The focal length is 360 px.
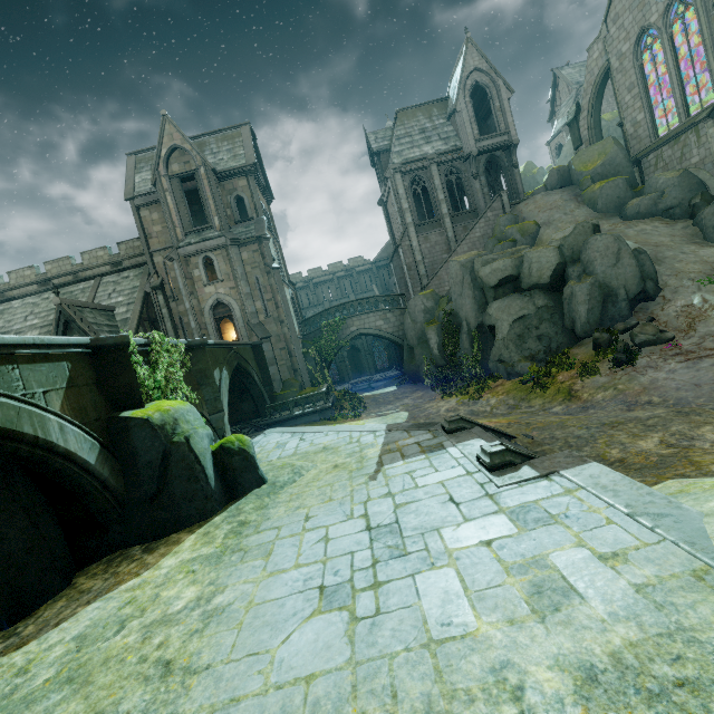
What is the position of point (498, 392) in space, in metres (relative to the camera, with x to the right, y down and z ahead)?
(7.18, 1.79, 18.17)

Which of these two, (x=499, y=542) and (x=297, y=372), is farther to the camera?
(x=297, y=372)

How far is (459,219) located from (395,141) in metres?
9.32

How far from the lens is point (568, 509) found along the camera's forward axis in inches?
210

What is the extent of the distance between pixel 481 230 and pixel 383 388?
15895mm

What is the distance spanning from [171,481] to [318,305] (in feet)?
132

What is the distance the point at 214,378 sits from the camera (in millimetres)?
14516

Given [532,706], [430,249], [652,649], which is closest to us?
[532,706]

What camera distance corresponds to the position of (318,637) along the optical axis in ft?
13.8

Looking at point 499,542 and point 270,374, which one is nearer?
point 499,542

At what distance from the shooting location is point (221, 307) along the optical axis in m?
25.5

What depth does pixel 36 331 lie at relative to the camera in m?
25.9

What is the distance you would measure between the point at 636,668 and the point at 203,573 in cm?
613

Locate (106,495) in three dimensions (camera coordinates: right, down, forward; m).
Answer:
(-5.60, 3.10, 7.98)

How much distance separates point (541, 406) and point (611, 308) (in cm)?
622

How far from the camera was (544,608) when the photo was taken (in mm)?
3781

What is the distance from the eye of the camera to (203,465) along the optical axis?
8.76 meters

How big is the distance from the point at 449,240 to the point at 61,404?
30609mm

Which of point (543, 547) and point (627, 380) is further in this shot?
point (627, 380)

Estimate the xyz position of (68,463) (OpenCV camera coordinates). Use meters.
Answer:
(-5.84, 2.16, 7.23)

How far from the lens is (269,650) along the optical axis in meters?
4.20

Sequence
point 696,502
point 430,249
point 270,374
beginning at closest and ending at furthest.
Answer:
point 696,502, point 270,374, point 430,249

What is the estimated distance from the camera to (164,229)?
26906mm
